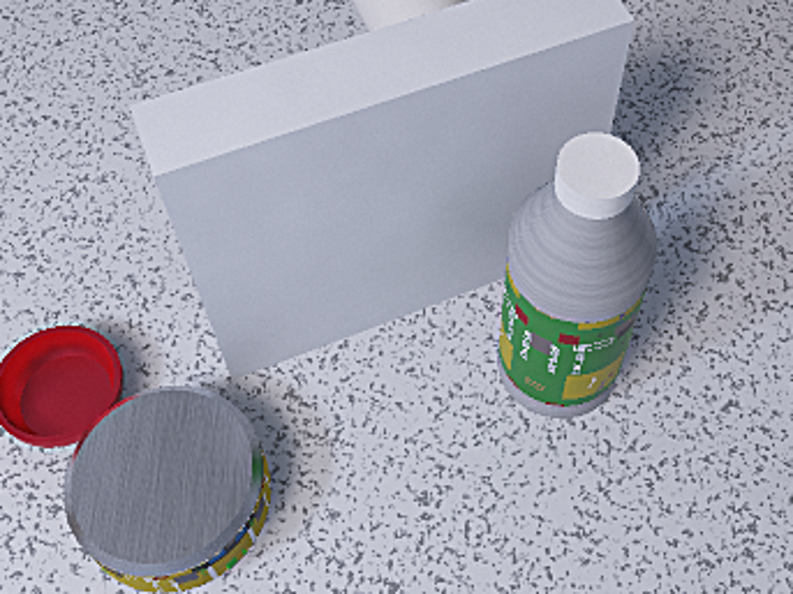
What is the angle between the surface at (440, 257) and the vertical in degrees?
0°
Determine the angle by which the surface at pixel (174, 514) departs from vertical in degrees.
90°
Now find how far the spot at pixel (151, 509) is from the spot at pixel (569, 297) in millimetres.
198 mm
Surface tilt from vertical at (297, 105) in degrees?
90°
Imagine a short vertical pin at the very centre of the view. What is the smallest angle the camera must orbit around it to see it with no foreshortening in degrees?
61°
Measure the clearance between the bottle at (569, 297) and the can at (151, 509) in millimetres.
117 mm
